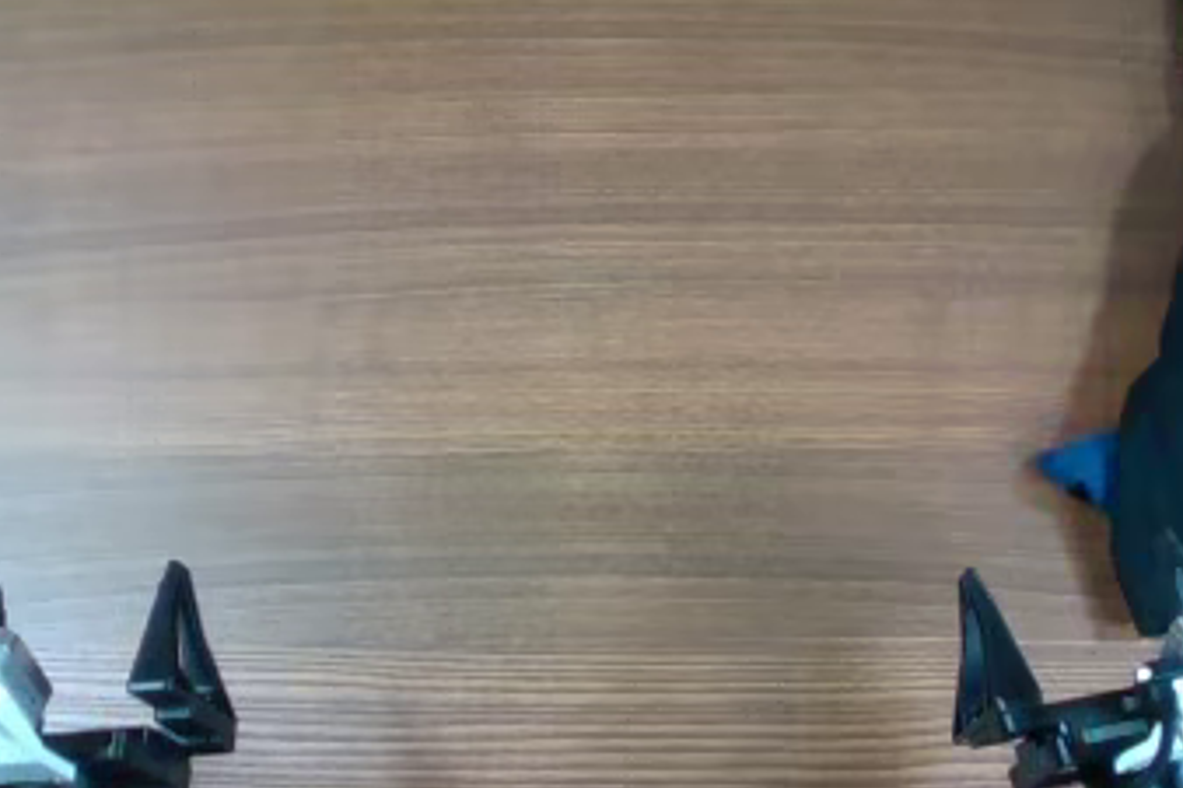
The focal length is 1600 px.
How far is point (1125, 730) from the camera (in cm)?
68.1
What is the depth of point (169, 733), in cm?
71.6
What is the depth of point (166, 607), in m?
0.717
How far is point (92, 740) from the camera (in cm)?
68.8
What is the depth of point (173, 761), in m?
0.719
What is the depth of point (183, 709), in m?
0.700
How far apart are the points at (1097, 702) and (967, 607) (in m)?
0.078
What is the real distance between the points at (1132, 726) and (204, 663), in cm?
41.2
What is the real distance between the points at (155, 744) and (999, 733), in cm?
37.5
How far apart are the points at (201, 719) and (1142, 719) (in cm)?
40.8
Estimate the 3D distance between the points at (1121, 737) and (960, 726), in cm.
7.5
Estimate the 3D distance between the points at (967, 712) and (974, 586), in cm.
5.7
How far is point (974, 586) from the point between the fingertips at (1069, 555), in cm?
5.4
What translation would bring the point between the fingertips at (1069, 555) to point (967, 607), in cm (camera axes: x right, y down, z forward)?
-5.0, 2.4, -0.8
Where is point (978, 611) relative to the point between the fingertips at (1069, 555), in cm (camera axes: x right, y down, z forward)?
-4.8, 2.5, -2.2
